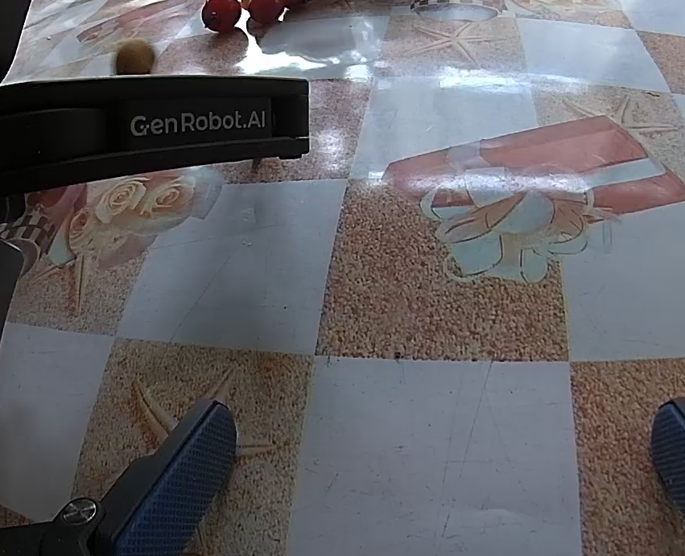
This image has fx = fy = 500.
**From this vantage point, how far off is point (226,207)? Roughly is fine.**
0.17 metres

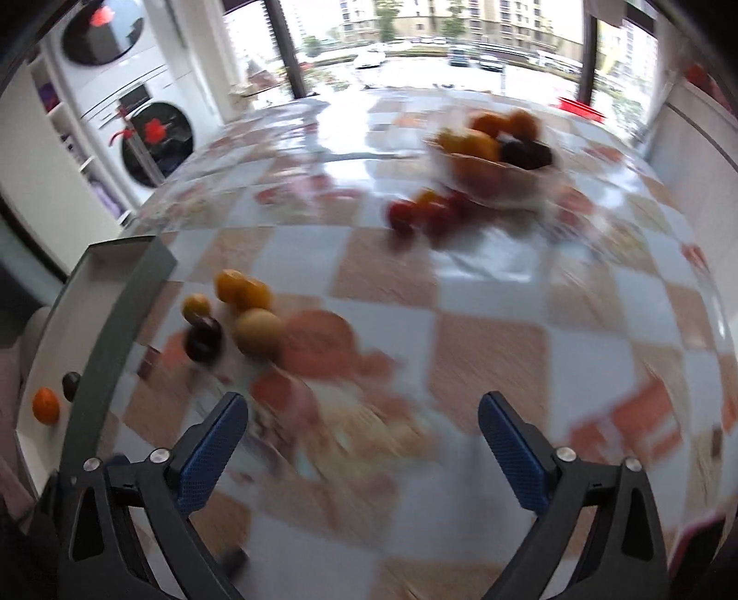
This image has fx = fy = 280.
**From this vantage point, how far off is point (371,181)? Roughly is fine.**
0.23 metres

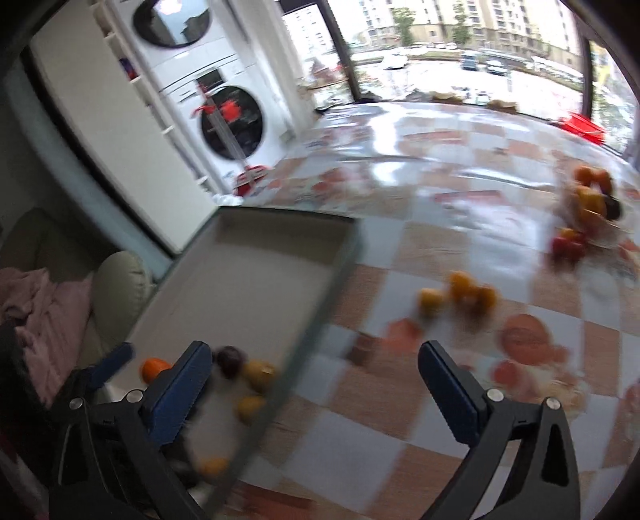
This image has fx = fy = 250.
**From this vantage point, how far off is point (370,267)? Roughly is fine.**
0.22 metres

